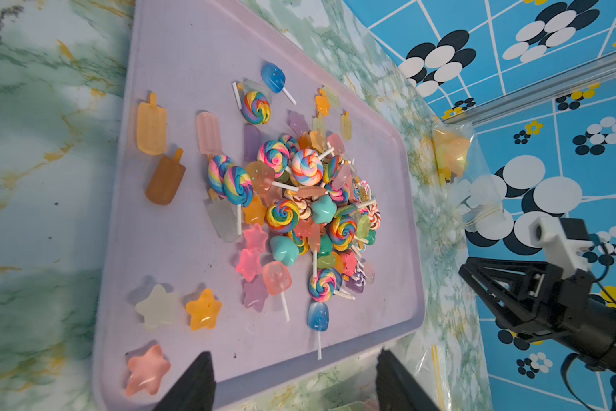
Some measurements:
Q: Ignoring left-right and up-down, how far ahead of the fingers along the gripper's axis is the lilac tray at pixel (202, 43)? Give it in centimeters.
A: The approach depth from the fingertips to the lilac tray at pixel (202, 43) is about 16.9 cm.
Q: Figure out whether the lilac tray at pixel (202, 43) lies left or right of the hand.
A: The lilac tray at pixel (202, 43) is positioned to the gripper's left.
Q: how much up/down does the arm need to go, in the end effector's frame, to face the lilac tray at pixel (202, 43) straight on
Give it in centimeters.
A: The tool-frame vertical offset from the gripper line to the lilac tray at pixel (202, 43) comes out to 10.3 cm up.
